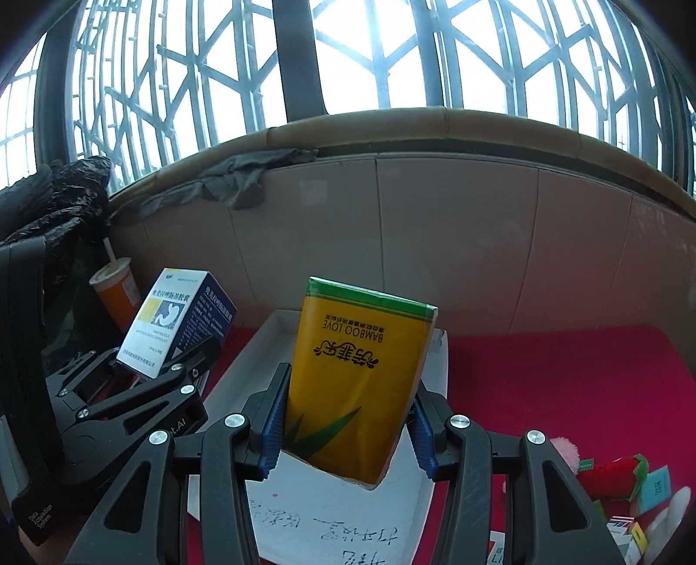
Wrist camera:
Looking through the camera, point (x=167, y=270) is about 0.166 meters away.
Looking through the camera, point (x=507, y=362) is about 0.313 meters away.
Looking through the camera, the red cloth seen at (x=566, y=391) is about 0.247 meters away.
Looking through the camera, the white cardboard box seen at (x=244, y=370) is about 0.331 meters away.
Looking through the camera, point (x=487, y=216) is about 0.271 meters away.
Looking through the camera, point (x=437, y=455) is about 0.066 meters away.
